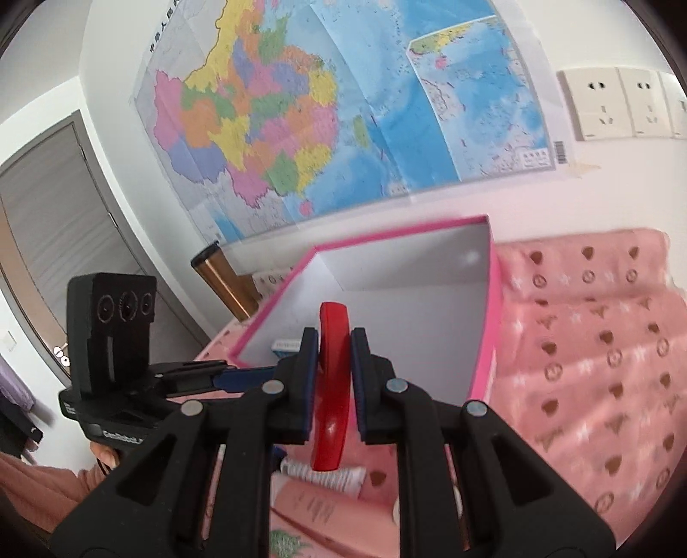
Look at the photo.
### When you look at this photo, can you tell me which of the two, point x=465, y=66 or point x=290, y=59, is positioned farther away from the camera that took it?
Point x=290, y=59 is the farther one.

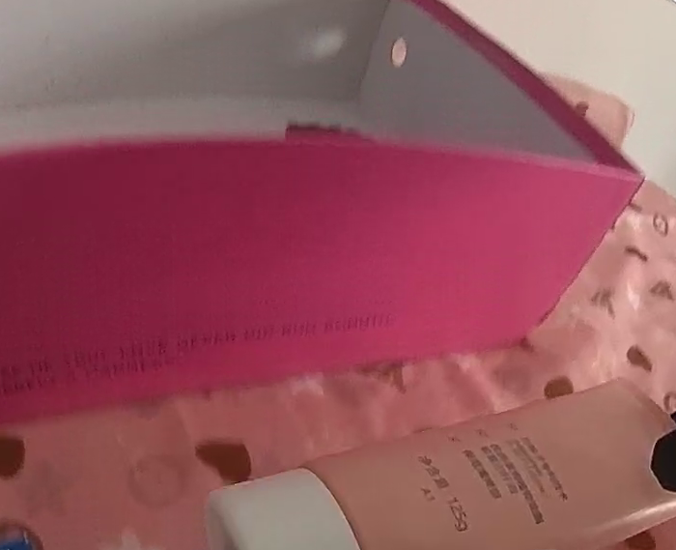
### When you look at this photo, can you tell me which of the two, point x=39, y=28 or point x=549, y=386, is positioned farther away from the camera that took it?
Point x=39, y=28 is the farther one.

